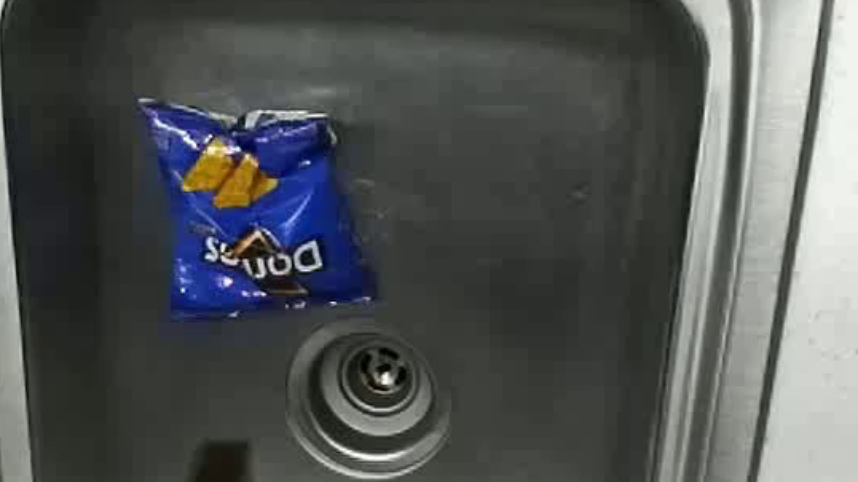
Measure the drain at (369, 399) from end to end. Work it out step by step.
Physical size ≈ 10.8 cm
Edges: (289, 399), (447, 399)
Size in the image = 447 - 289 = 158 px
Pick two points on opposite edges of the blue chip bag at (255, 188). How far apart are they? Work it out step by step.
Physical size ≈ 11.7 cm
Edges: (244, 116), (274, 306)
Size in the image = √((274 - 244)² + (306 - 116)²) = 192 px
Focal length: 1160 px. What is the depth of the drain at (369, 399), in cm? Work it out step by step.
Distance from the camera = focal length × physical size / size in the image = 1160 × 10.8 / 158 = 79.3 cm
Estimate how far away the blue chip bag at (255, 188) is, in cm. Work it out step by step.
Distance from the camera = focal length × physical size / size in the image = 1160 × 11.7 / 192 = 70.7 cm
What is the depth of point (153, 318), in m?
0.78
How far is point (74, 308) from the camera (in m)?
0.72
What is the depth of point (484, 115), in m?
0.69
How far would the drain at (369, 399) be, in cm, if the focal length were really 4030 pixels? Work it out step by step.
Distance from the camera = focal length × physical size / size in the image = 4030 × 10.8 / 158 = 275.5 cm
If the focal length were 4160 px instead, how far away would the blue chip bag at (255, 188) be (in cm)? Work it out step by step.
Distance from the camera = focal length × physical size / size in the image = 4160 × 11.7 / 192 = 253.5 cm
